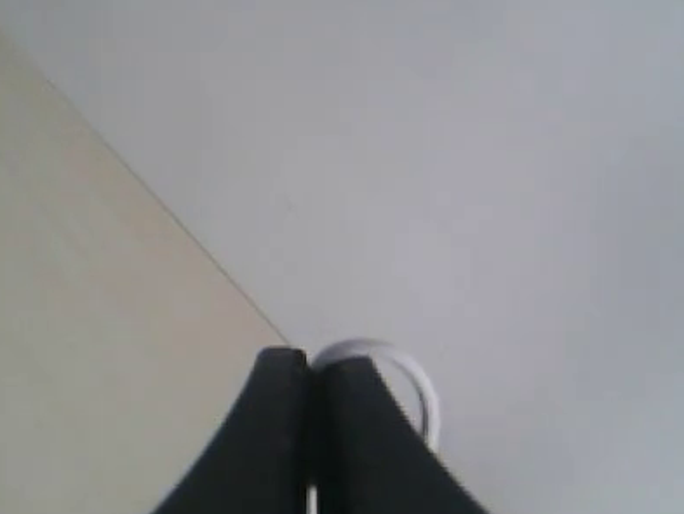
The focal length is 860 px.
**Which one is less deep in the scene, the spot at pixel <37, 378> or the spot at pixel <657, 396>?**
the spot at pixel <657, 396>

**What is the range offset of the spot at pixel <21, 39> behind the spot at pixel <542, 486> (centimetres)? Roughly is fine.**
26 centimeters

**More than 30 centimeters between the camera and the spot at pixel <627, 309>? Write 1 for yes and 0 for no.**
1

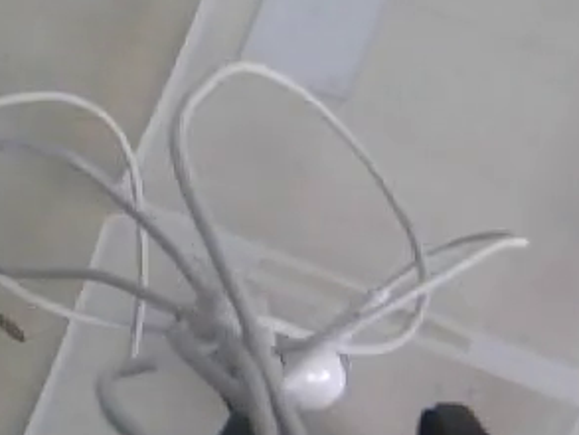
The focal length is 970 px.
**More than 30 centimeters between the camera and the spot at pixel <572, 44>? Write 1 for yes and 0 for no.**
0

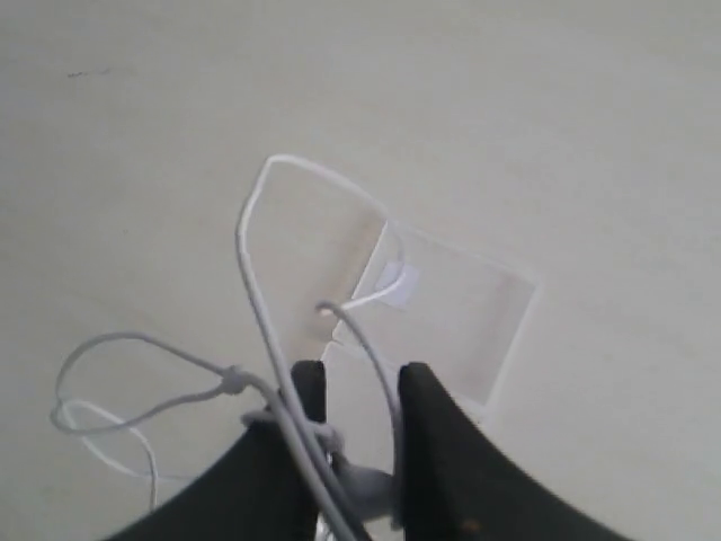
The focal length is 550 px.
**More than 20 centimeters between the camera and the spot at pixel <435, 225>? Write 1 for yes and 0 for no.**
1

